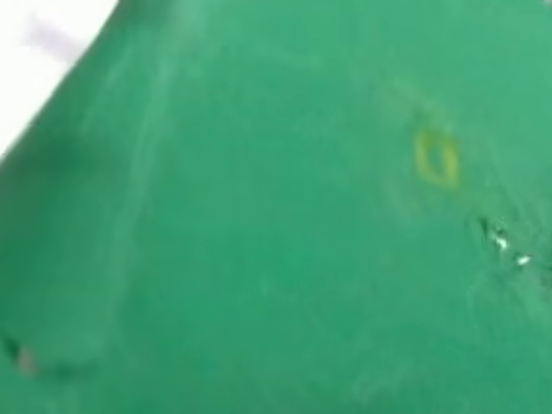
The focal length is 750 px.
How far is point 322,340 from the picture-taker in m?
0.31

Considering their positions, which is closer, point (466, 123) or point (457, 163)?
point (457, 163)

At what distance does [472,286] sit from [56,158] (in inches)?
8.53

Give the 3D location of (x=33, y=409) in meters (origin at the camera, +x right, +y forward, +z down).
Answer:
(-0.065, 0.214, 0.055)

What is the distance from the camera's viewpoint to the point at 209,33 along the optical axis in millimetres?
395

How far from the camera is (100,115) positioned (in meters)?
0.28

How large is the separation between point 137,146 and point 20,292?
74 mm

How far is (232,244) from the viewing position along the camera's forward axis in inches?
12.54

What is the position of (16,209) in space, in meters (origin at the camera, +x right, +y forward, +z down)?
(-0.079, 0.249, 0.001)

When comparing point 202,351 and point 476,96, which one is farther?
point 476,96

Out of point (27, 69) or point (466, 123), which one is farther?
point (466, 123)

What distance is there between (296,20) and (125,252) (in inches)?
9.23

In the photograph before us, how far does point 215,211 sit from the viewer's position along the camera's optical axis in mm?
324

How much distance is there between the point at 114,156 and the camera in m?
0.27

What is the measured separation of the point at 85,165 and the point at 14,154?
26 millimetres

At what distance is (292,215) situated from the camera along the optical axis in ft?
1.14

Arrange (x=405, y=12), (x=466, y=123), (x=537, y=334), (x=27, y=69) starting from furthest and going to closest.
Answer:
(x=405, y=12) → (x=466, y=123) → (x=537, y=334) → (x=27, y=69)

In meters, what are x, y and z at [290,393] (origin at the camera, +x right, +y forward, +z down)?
(0.006, 0.287, 0.072)

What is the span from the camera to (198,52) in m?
0.38

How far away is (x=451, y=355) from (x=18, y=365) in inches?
7.82

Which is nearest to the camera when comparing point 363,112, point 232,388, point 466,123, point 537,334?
point 232,388

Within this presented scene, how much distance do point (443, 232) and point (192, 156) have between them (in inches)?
5.61

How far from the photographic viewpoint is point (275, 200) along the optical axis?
13.66 inches
